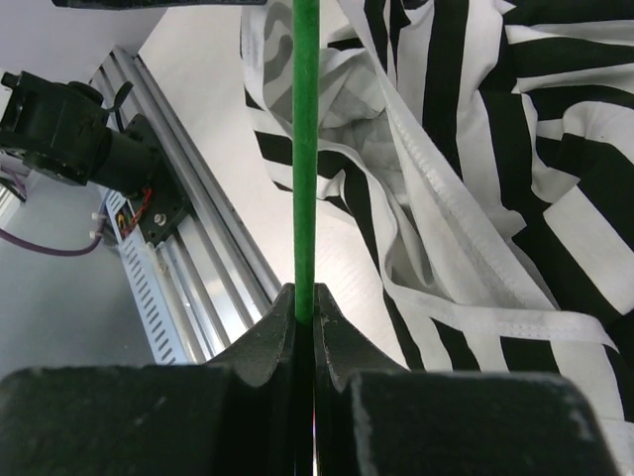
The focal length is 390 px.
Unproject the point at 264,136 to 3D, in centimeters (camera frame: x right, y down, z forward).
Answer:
(-3.6, -7.0, 26.0)

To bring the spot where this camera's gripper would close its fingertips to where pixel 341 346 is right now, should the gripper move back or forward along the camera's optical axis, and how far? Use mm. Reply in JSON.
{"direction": "back", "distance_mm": 60}

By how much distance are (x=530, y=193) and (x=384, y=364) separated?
182 mm

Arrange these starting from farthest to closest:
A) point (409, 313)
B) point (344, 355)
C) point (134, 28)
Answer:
point (134, 28) > point (409, 313) > point (344, 355)

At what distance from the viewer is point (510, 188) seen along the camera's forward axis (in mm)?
216

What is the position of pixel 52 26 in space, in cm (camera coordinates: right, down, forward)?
(-39.3, -31.8, 56.9)

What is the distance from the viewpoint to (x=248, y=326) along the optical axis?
32.8 cm

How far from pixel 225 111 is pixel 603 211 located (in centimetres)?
36.5

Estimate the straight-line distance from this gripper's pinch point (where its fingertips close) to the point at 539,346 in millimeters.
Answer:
104

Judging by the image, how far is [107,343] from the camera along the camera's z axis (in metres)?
0.429

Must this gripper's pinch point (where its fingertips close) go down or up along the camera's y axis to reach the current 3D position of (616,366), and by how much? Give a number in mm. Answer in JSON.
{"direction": "down", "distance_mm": 31}

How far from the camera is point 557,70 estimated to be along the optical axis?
0.205 metres

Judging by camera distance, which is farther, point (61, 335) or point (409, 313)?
point (61, 335)

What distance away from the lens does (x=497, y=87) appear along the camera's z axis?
0.728 ft

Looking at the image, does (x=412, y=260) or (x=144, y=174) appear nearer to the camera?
(x=412, y=260)

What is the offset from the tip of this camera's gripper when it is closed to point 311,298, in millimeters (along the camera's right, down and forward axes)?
(2, -4, -42)

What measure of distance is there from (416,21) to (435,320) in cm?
17.3

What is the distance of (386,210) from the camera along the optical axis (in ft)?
0.797

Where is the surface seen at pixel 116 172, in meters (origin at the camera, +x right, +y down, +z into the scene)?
(-0.213, -0.074, 0.410)

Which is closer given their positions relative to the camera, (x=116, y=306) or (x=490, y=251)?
(x=490, y=251)

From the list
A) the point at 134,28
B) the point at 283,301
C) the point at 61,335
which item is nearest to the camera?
the point at 283,301

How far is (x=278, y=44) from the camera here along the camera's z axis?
8.25 inches

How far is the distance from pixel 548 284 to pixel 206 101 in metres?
0.398

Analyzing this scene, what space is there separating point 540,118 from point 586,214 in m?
0.087

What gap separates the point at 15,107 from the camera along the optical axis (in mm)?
327

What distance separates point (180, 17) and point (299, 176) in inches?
21.98

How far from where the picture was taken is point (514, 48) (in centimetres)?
21.5
